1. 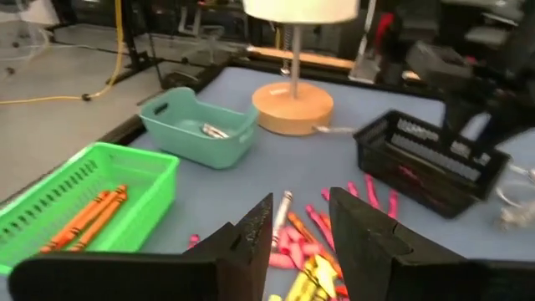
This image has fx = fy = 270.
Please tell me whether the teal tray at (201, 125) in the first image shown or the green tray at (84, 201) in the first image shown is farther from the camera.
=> The teal tray
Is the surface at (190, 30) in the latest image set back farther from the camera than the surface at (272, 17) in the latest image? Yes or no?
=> Yes
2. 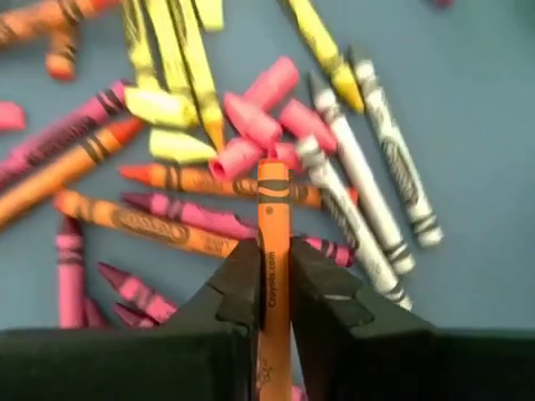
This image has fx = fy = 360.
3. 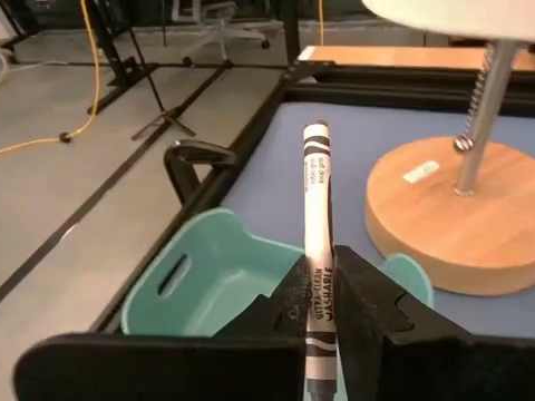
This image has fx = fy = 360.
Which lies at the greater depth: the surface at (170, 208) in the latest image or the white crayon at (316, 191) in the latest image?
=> The surface at (170, 208) in the latest image
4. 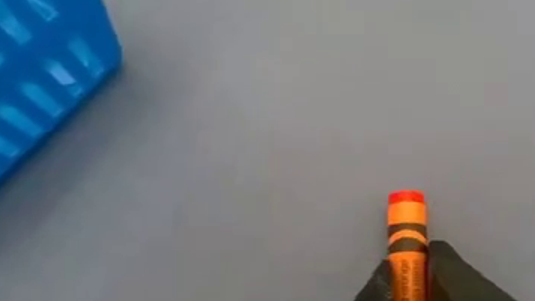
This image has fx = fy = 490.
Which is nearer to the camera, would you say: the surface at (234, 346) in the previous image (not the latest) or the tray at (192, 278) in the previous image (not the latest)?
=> The surface at (234, 346) in the previous image (not the latest)
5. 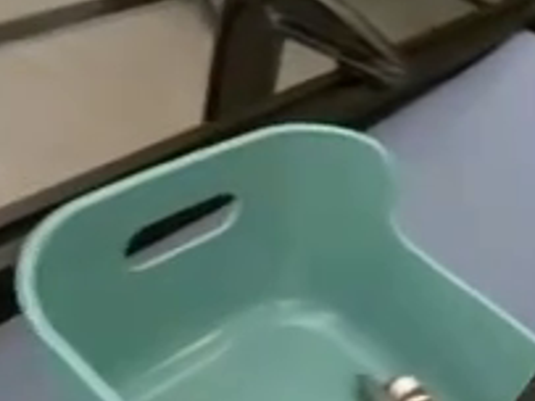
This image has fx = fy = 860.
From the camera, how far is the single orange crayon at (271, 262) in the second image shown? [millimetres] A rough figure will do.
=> 94 millimeters
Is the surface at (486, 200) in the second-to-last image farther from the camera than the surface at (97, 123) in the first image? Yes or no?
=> No
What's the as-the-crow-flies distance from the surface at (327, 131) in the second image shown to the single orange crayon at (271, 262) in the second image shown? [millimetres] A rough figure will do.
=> 72 millimeters
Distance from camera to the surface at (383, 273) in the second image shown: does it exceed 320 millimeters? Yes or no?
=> No
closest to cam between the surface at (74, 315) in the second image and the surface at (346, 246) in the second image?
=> The surface at (74, 315) in the second image
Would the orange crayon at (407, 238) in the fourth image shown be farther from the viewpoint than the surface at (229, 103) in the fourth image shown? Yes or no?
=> No
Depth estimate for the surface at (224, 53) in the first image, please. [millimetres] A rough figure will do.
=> 3094 millimeters
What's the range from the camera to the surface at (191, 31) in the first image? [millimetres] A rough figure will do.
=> 2815 millimeters
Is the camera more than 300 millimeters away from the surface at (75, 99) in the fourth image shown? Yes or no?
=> No
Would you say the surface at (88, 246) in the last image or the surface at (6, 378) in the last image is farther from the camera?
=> The surface at (6, 378) in the last image
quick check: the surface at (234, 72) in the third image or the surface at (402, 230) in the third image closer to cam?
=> The surface at (402, 230) in the third image
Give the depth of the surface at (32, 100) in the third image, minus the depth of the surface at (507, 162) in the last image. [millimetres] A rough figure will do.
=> 2387 millimeters
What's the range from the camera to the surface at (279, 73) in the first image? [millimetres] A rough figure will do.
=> 621 millimeters
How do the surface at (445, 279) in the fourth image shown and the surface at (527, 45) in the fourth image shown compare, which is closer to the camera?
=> The surface at (445, 279) in the fourth image shown
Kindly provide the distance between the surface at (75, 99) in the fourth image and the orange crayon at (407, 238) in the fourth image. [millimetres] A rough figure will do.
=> 93 millimeters
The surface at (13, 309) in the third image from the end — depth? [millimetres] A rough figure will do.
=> 1322 millimeters
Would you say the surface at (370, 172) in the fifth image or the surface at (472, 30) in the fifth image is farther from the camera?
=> The surface at (472, 30) in the fifth image
